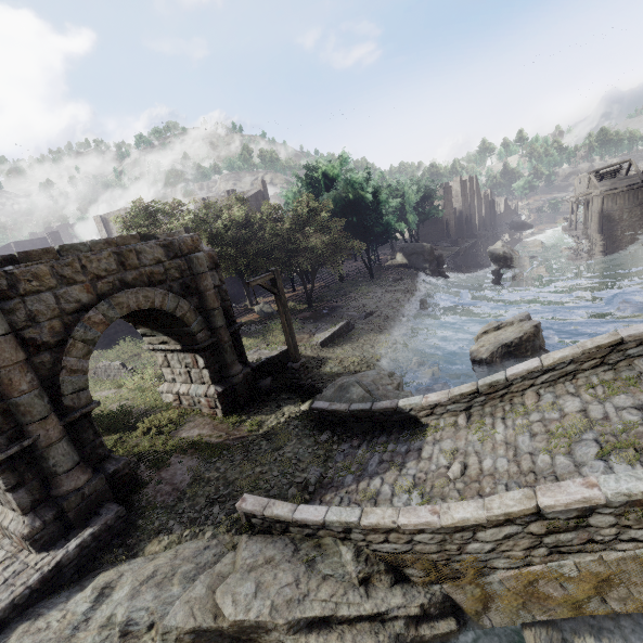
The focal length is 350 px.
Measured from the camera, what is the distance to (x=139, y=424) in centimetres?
1219

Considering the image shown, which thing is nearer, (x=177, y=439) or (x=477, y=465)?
(x=477, y=465)

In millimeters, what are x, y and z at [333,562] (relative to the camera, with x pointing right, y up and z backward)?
(215, -4306, -6098)

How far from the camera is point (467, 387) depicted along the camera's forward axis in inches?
327

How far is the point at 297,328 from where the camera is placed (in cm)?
2137

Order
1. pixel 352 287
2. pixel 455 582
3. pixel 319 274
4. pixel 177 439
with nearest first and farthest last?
pixel 455 582 < pixel 177 439 < pixel 352 287 < pixel 319 274

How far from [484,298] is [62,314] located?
28.3 metres

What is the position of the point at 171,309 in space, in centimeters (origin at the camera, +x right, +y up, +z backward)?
(-453, 35, -1061)

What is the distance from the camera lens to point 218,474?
30.9ft

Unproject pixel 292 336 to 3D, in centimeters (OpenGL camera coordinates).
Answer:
(-107, -57, -1281)

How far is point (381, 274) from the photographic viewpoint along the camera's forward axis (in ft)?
132

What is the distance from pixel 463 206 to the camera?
73.6 m

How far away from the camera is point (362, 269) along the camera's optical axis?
1840 inches

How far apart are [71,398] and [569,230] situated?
73147mm

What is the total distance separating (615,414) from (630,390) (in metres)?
0.70

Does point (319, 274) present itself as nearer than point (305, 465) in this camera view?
No

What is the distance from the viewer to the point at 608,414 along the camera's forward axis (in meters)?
5.93

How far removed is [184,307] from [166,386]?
393cm

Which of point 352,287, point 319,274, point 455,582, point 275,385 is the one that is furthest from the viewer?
point 319,274

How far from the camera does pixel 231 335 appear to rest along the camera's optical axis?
12.9 metres

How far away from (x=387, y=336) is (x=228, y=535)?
14790 mm

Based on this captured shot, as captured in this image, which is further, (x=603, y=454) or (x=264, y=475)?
(x=264, y=475)

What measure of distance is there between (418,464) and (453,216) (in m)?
71.2
